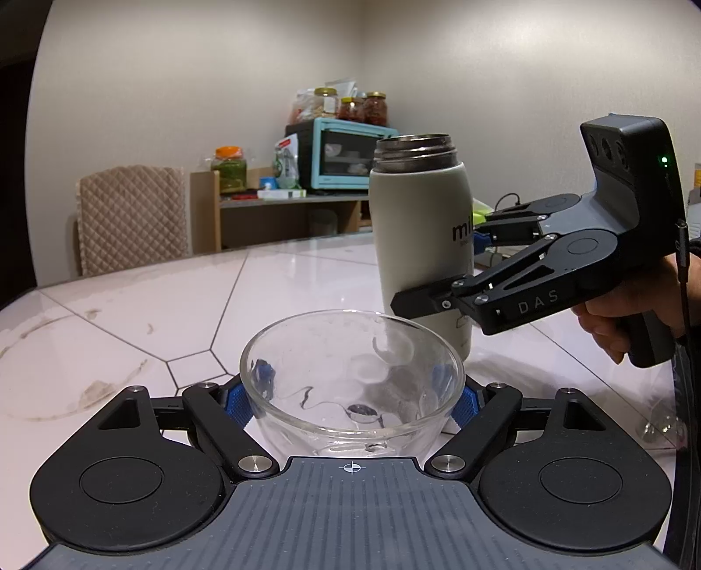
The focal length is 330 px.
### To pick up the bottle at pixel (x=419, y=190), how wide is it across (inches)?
around 2.3 in

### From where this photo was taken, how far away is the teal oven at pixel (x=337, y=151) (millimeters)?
around 1275 mm

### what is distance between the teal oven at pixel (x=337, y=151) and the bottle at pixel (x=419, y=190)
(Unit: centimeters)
around 122.0 cm

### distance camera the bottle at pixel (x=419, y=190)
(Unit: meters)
around 0.165 m

